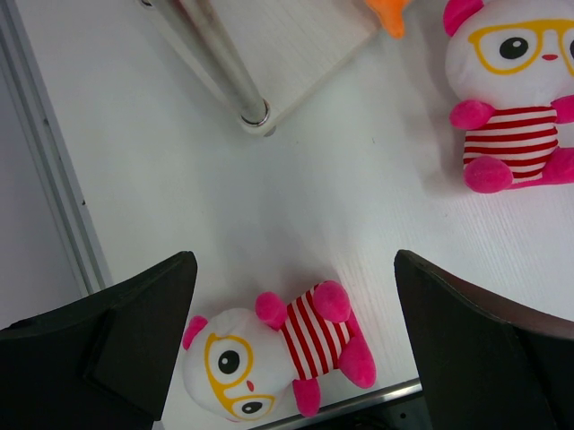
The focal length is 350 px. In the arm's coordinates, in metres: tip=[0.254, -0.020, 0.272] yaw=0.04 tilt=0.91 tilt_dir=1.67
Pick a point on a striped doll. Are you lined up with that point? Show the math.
Striped doll: pixel (246, 354)
Spot straight below the gripper: (314, 239)
Offset right in the picture ~ -0.062 m
Offset up in the picture ~ -0.105 m
Picture right, in the arm's axes = (cos(yaw), sin(yaw)) = (cos(0.04), sin(0.04)) = (0.999, 0.040)
Picture up, in the arm's axes = (-sin(yaw), cos(yaw)) = (-0.040, 0.999)
Move = offset right * picture right + offset up * picture up = -0.062 * (0.999, 0.040) + (-0.105) * (-0.040, 0.999) = (-0.058, -0.107) m
New position = tip + move = (0.254, -0.020) + (-0.058, -0.107) = (0.196, -0.127) m
Distance to move = sqrt((-0.058)**2 + (-0.107)**2) = 0.122 m
Lined up (within 0.02 m)? 0.122 >= 0.02, so no
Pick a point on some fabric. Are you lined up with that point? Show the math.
Fabric: pixel (316, 340)
Spot straight below the gripper: (314, 239)
Offset right in the picture ~ 0.003 m
Offset up in the picture ~ -0.097 m
Picture right, in the arm's axes = (cos(yaw), sin(yaw)) = (cos(0.04), sin(0.04)) = (0.999, 0.040)
Picture up, in the arm's axes = (-sin(yaw), cos(yaw)) = (-0.040, 0.999)
Move = offset right * picture right + offset up * picture up = 0.003 * (0.999, 0.040) + (-0.097) * (-0.040, 0.999) = (0.007, -0.097) m
New position = tip + move = (0.254, -0.020) + (0.007, -0.097) = (0.261, -0.117) m
Distance to move = sqrt(0.007**2 + (-0.097)**2) = 0.097 m
Lined up (within 0.02 m)? 0.097 >= 0.02, so no
